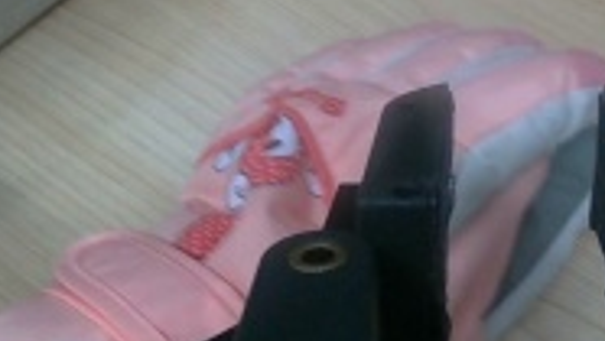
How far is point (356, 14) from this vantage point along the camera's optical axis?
1.059ft

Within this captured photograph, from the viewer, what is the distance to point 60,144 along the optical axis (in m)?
0.303

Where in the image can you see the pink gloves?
(252, 199)

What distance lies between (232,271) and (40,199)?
0.447 feet

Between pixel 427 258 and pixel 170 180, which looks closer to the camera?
pixel 427 258

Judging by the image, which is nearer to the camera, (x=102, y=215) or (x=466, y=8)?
(x=102, y=215)

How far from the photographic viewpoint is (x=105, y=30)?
1.086 feet

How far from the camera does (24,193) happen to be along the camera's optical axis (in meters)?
0.293

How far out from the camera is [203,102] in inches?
12.03

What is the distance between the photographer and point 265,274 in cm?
7.0

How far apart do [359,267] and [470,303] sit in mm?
130

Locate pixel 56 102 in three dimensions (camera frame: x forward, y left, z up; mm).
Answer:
(313, 97, 29)

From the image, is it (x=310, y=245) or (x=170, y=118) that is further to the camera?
(x=170, y=118)

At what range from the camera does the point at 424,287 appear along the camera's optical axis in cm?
7.7

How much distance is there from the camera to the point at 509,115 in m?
0.168

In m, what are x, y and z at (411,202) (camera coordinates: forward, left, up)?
(0.074, -0.012, -0.003)

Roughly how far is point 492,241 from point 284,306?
5.03 inches

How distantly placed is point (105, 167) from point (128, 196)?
0.056 feet
